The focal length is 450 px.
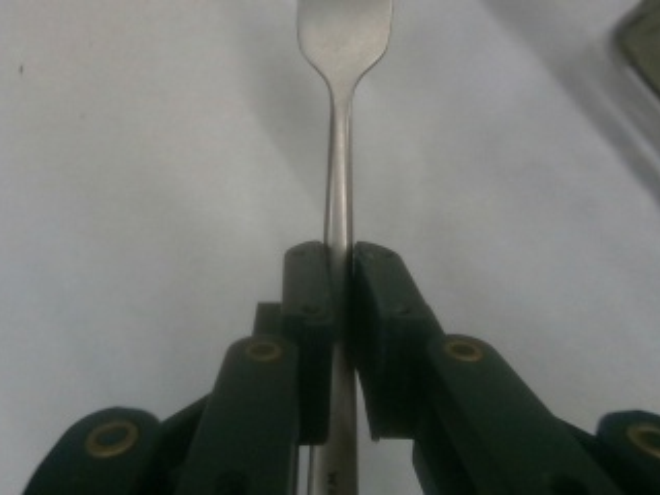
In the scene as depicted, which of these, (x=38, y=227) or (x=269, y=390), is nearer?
(x=269, y=390)

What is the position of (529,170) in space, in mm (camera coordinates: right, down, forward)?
(66, -26, 155)

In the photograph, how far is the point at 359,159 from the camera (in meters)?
0.155

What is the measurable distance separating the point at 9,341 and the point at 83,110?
0.282 feet

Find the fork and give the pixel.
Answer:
[339,124]

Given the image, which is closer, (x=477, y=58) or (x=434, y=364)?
(x=434, y=364)

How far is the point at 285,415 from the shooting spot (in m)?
0.055

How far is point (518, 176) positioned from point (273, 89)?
0.089m

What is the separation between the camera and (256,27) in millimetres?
161

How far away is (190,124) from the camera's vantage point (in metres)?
0.156

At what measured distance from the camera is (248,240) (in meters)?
0.152

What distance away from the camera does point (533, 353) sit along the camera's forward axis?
148 mm

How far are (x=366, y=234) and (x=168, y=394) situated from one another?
0.085 m

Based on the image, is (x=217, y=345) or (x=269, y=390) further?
(x=217, y=345)

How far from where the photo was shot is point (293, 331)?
0.074 meters

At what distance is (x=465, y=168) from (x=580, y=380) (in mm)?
77

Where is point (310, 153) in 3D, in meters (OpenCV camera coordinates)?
(-0.007, -0.033, 0.155)

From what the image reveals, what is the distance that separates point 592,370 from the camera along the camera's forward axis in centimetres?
14.8
